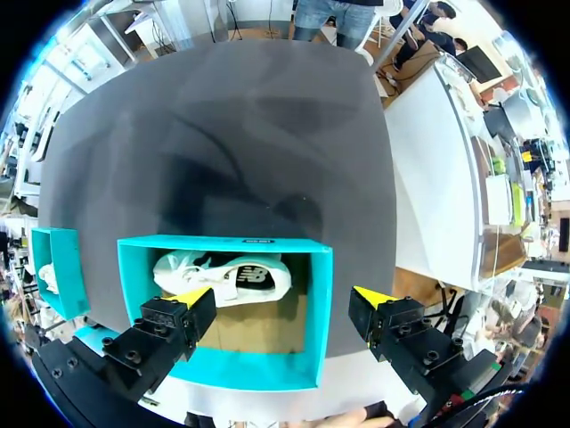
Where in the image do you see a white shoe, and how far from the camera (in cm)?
(223, 275), 28.9 cm

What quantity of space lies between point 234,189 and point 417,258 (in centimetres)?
101.1

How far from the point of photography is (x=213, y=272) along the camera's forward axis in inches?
11.43

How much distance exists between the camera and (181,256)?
30.9 centimetres

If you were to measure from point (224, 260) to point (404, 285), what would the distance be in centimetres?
146.9

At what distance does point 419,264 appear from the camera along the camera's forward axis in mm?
834

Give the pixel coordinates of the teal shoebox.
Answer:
(239,367)

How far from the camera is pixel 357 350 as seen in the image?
0.41m

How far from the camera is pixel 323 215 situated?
16.13 inches

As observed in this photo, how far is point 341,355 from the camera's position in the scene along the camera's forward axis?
40.6 cm

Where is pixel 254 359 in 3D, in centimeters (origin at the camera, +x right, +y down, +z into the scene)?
(-7.0, 33.8, 35.4)

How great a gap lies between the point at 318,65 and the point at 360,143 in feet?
0.93

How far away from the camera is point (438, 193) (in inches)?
27.08

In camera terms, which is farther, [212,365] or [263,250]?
[212,365]

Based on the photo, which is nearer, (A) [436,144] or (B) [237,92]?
(B) [237,92]

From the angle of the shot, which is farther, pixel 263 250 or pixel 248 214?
pixel 248 214

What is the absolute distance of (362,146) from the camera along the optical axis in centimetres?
42.3

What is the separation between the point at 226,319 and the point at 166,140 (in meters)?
0.47

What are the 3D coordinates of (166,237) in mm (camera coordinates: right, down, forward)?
(-245, 40, 338)
